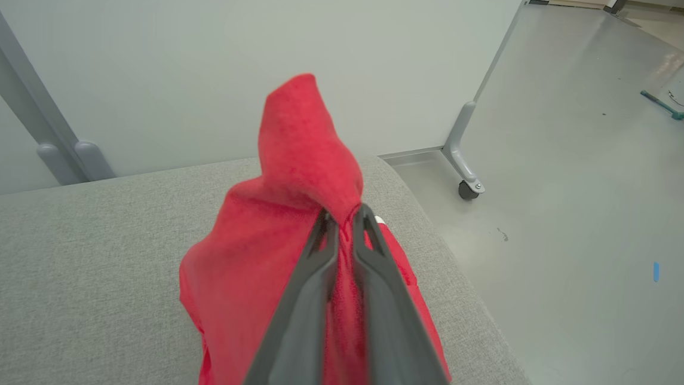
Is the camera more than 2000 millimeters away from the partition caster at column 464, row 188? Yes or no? no
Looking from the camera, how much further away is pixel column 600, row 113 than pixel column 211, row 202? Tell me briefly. About 1157 millimeters.
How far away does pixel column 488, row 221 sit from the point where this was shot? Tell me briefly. 957 millimeters, roughly.
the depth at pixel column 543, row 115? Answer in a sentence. It's about 1422 millimeters away.
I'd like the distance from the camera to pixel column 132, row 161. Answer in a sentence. It's roughly 625 millimeters from the lens.
